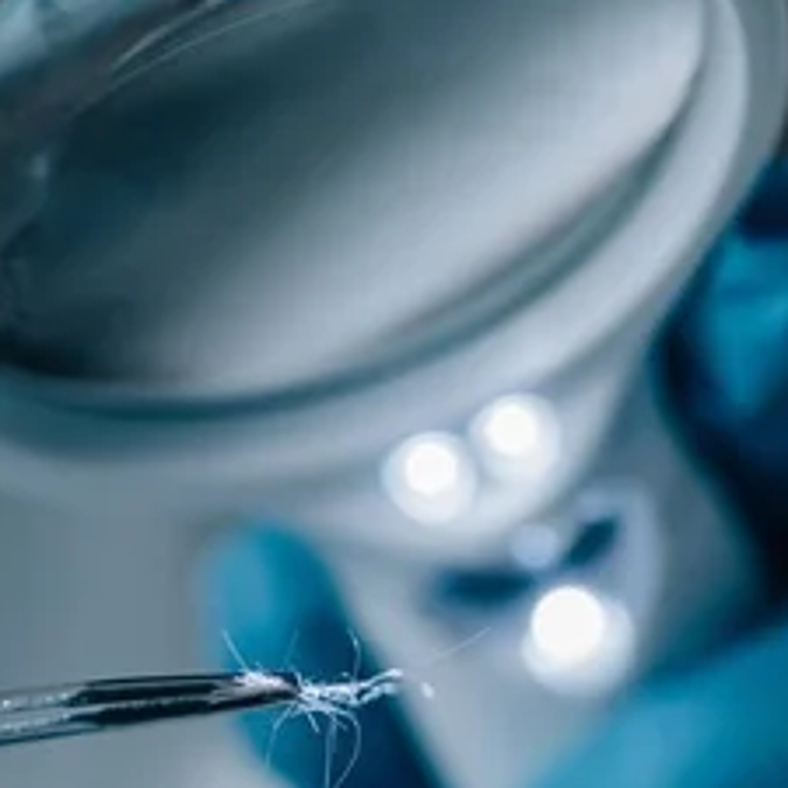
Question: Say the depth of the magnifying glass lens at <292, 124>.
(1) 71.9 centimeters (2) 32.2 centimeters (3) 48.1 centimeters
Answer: 2

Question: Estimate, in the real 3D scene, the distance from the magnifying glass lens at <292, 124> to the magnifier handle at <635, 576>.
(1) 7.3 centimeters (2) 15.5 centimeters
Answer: 1

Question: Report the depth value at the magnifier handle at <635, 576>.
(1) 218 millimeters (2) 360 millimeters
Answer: 2

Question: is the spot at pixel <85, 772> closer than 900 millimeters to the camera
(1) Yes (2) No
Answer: 1

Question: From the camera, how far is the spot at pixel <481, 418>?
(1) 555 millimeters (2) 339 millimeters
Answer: 2

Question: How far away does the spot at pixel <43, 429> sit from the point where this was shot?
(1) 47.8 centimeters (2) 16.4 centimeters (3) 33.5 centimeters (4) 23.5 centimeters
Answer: 3

